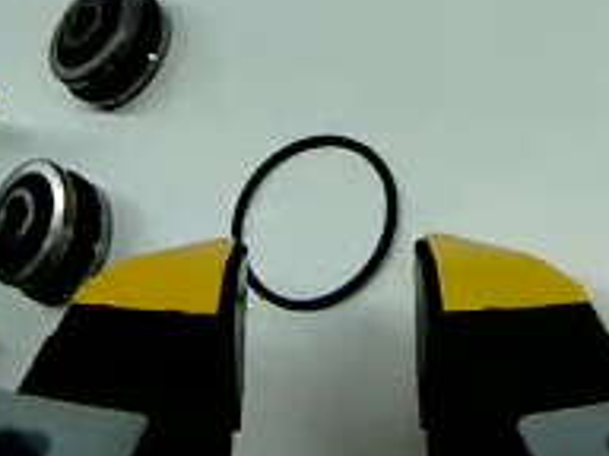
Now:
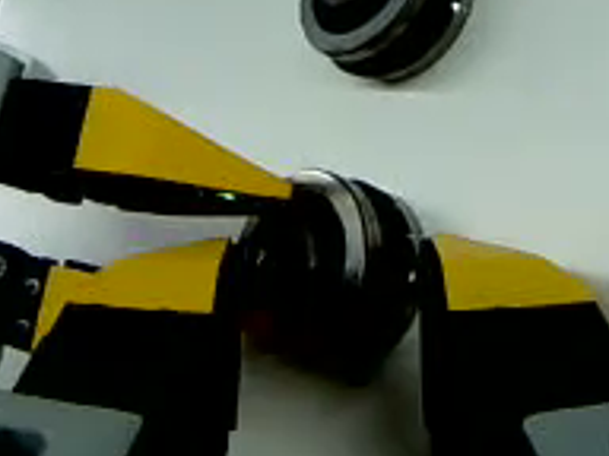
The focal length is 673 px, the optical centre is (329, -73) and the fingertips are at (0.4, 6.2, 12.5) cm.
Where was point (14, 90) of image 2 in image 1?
out of view
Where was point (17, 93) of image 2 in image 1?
out of view
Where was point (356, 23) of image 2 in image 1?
[81, 61]
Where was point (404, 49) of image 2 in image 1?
[112, 83]
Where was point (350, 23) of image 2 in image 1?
[77, 61]
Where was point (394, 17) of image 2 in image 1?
[105, 59]
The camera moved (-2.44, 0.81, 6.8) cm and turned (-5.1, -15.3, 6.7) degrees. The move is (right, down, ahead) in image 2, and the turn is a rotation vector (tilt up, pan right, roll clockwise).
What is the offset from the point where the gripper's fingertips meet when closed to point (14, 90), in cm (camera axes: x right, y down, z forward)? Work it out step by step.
Match in image 1: out of view, so can't triangulate
Estimated depth ≈ 14.0 cm
Right of the camera ≈ -7.3 cm
Down from the camera ≈ 3.8 cm
From the fingertips = (right, down, depth) - fingertips = (-7.3, 3.8, 14.0) - (0.4, 6.2, 12.5) = (-7.7, -2.4, 1.5) cm
Would closing now pinch that exact spot? no
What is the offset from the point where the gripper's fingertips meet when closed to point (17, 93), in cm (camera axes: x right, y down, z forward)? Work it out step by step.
Match in image 1: out of view, so can't triangulate
Estimated depth ≈ 14.0 cm
Right of the camera ≈ -7.2 cm
Down from the camera ≈ 3.8 cm
From the fingertips = (right, down, depth) - fingertips = (-7.2, 3.8, 14.0) - (0.4, 6.2, 12.5) = (-7.6, -2.4, 1.5) cm
Would closing now pinch that exact spot? no
